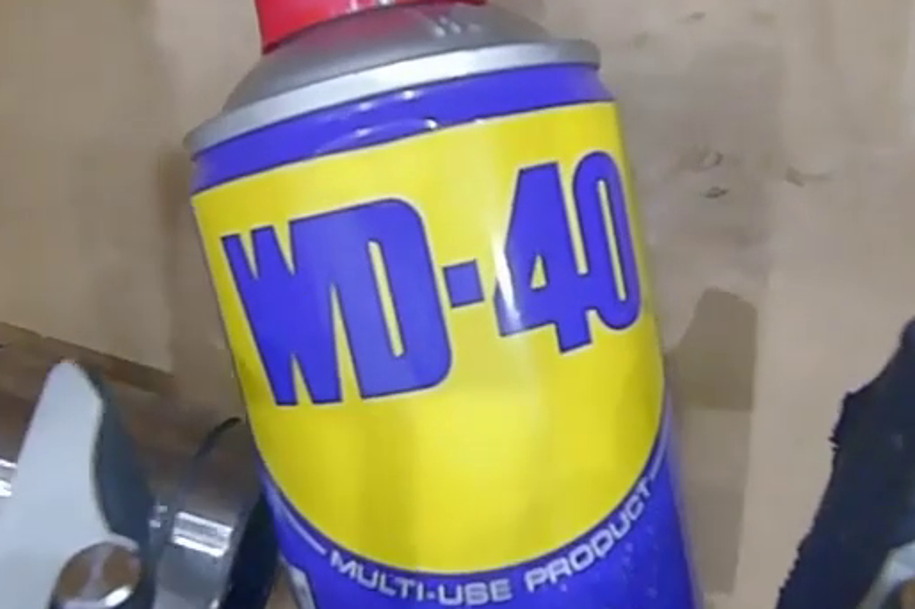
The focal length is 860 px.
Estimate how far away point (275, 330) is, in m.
0.110
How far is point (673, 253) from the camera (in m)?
0.162
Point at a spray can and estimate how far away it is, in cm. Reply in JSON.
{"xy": [410, 191], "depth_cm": 10.0}
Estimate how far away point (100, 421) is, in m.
0.105
